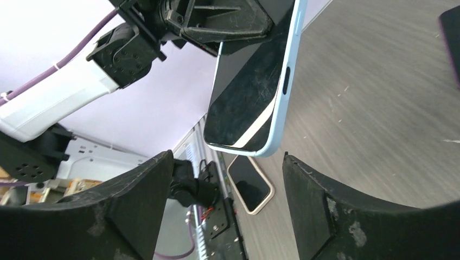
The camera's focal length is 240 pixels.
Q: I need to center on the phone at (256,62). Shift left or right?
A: Right, judging by the image.
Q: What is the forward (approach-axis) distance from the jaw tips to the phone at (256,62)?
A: That'd be 2.6 inches.
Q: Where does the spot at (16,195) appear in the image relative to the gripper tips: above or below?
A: The spot at (16,195) appears below the gripper tips in the image.
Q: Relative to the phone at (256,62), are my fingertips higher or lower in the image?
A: In the image, the fingertips appear lower than the phone at (256,62).
